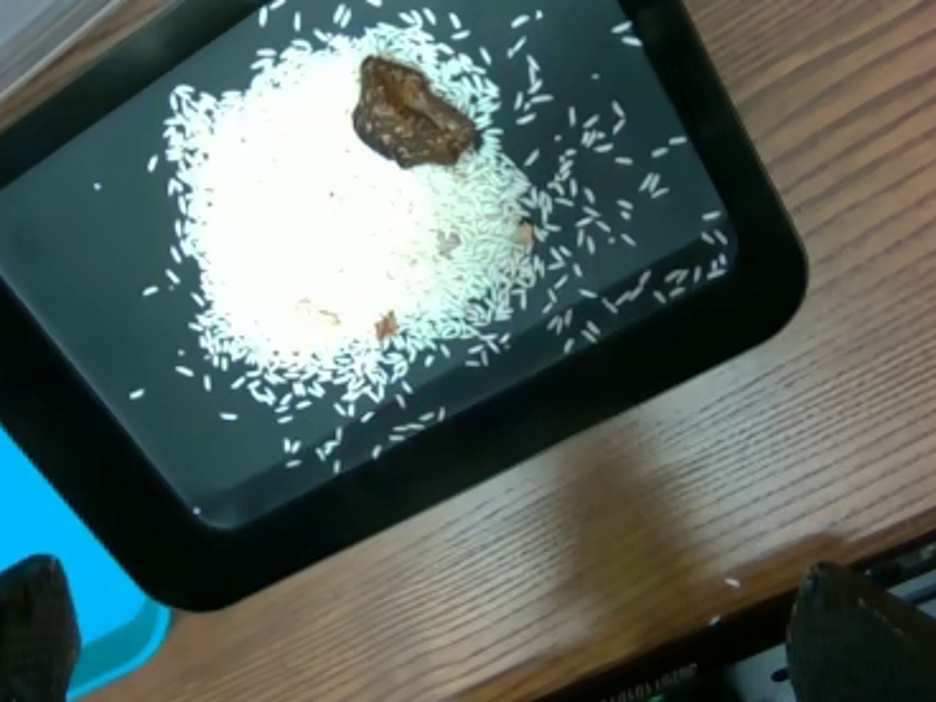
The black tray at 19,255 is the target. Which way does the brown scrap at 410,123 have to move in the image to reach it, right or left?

left

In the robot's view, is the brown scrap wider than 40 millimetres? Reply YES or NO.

NO

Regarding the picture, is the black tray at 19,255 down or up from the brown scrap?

down

